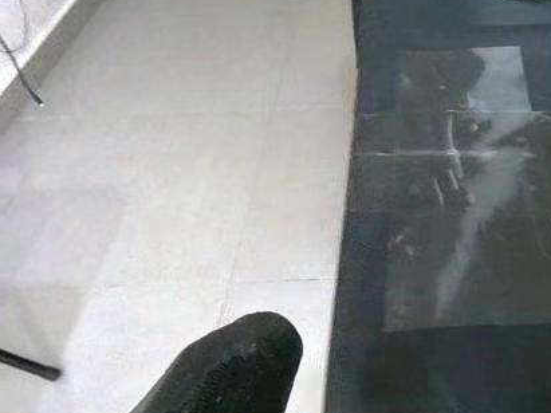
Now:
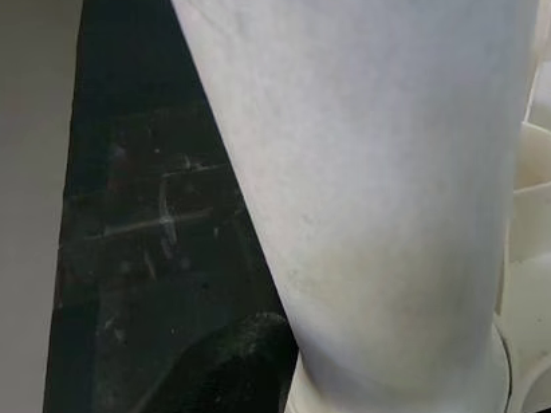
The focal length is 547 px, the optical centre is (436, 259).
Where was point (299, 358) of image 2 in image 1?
on the gripper
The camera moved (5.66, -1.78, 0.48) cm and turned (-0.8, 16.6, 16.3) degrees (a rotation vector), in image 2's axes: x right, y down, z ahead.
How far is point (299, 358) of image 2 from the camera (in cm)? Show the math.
Same point in image 1: it moves with the camera, so can't triangulate
Depth by eye ≈ 10.1 cm
